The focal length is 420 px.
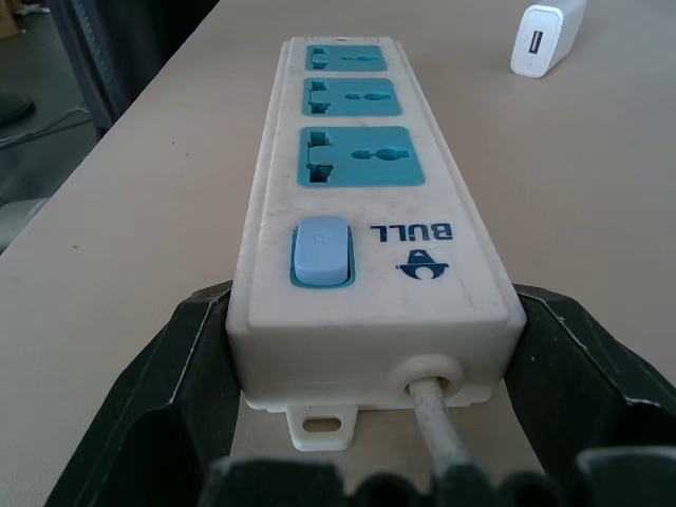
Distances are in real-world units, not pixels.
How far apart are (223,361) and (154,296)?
0.221 feet

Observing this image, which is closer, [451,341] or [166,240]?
[451,341]

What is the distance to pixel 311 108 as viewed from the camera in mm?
136

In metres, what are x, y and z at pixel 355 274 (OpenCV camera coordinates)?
(0.005, 0.004, 0.082)

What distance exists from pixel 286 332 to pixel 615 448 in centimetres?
5.4

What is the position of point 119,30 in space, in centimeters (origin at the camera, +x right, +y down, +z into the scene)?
(-23.4, -24.6, 45.3)

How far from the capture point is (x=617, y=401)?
59 mm

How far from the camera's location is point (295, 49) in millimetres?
180

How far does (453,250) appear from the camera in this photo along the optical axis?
8.7cm

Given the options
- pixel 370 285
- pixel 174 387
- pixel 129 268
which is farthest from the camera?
pixel 129 268

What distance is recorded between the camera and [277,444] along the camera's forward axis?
10.1cm

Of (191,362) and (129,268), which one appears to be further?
(129,268)

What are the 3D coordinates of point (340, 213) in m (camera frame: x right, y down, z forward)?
(0.002, -0.009, 0.096)

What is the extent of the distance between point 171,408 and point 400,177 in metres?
0.07

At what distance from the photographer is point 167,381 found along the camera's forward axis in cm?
6.1

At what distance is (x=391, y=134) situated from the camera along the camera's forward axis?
12.3 centimetres

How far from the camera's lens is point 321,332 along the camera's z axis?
0.07 m

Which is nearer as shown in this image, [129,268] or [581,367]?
[581,367]

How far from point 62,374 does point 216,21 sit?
34.7cm

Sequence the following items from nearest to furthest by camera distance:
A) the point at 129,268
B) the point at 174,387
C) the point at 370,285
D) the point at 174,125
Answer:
the point at 174,387 → the point at 370,285 → the point at 129,268 → the point at 174,125

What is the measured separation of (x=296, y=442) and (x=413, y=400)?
1.30 inches

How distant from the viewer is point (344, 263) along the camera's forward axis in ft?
0.26

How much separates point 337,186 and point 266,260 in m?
0.03
